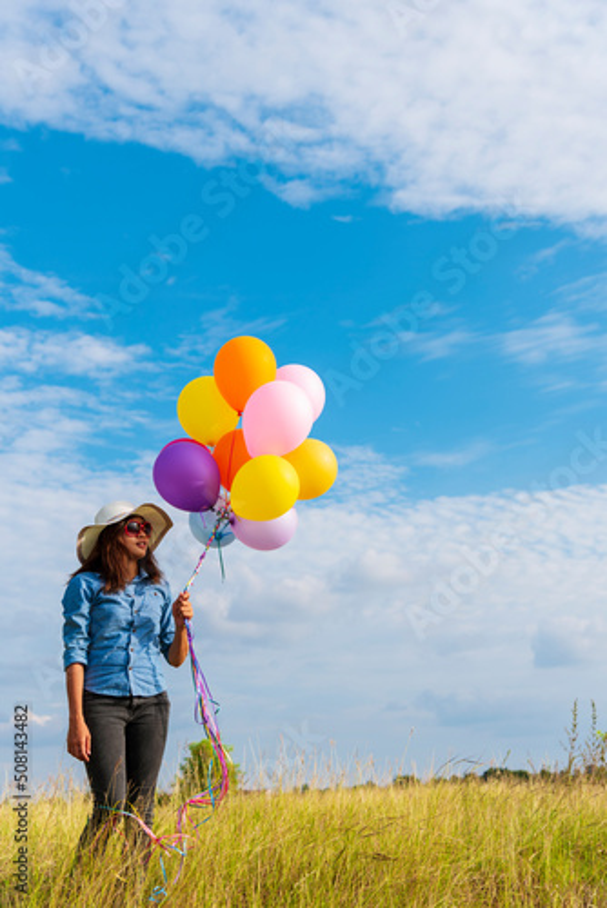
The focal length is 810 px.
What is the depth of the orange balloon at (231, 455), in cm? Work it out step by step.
Edges: (240, 428), (228, 490)
True size ≈ 39.3 cm
Apparent size = √((240 − 228)² + (490 − 428)²) = 63 px
Depth = focal length × true size / apparent size = 810 × 39.3 / 63 = 505.3 cm
